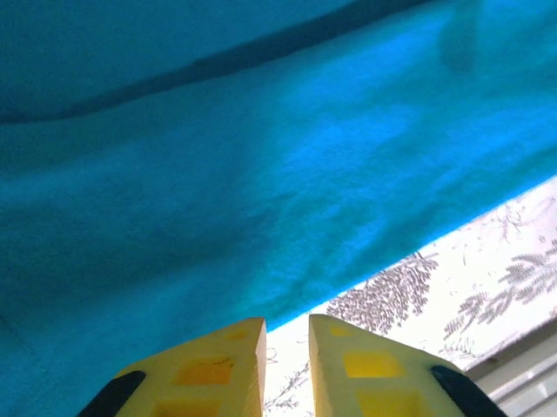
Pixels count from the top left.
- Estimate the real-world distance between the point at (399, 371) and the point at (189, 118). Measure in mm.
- roughly 86 millimeters
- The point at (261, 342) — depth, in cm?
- 8.2 centimeters.
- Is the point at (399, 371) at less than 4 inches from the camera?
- yes
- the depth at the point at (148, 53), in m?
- Around 0.094 meters.
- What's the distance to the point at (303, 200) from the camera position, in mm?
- Depth: 121 millimeters.
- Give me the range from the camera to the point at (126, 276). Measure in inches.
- It's 4.4 inches away.
